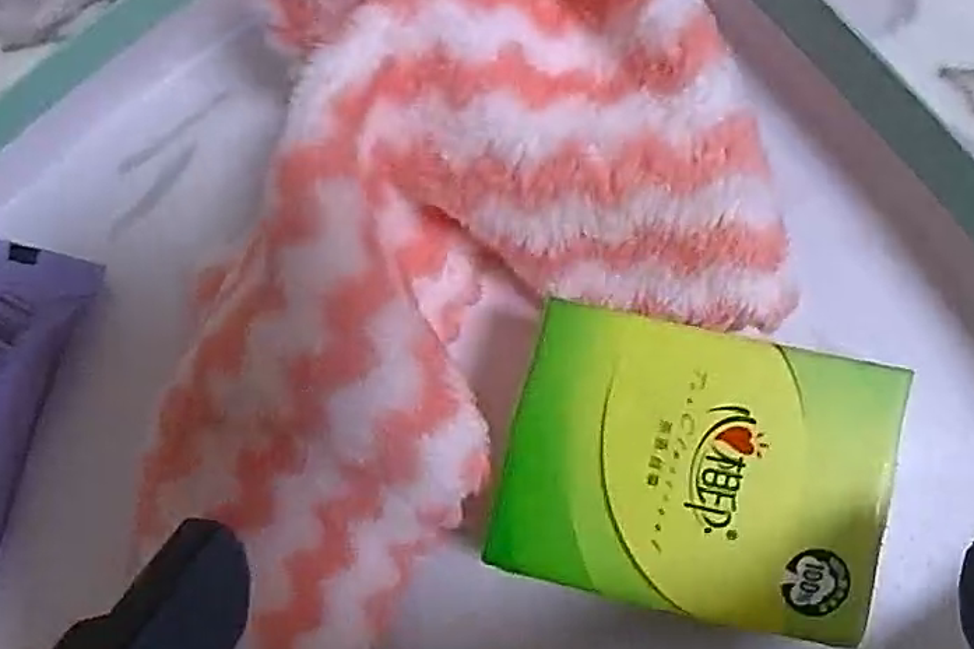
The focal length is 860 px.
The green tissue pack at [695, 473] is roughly sixty-three millimetres across.
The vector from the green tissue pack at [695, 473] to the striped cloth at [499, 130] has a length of sixty-four millimetres.
